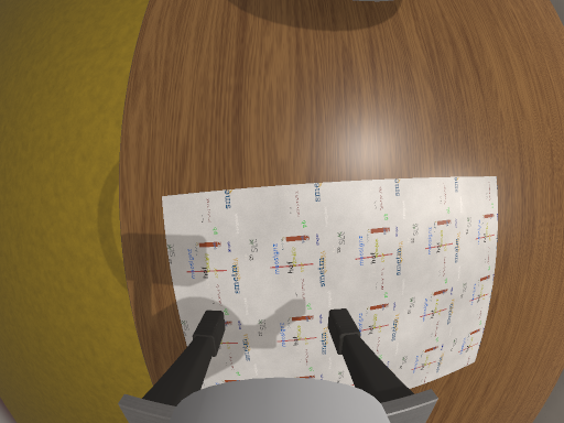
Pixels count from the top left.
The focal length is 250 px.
In this picture, how far from the camera is the spot at pixel (x=538, y=195)?
[1] 9.9 cm [2] 31.6 cm [3] 17.7 cm [4] 5.5 cm
Answer: 3
How far does the camera sit from the spot at pixel (x=424, y=171)?
[1] 17.0 cm [2] 9.8 cm [3] 29.6 cm
Answer: 1
In this picture, how far from the camera is the spot at pixel (x=424, y=131)?
[1] 10.2 cm [2] 27.8 cm [3] 16.8 cm
Answer: 3
How far away from the viewer does the spot at pixel (x=550, y=159) sit?
[1] 17.6 cm [2] 31.1 cm
Answer: 1
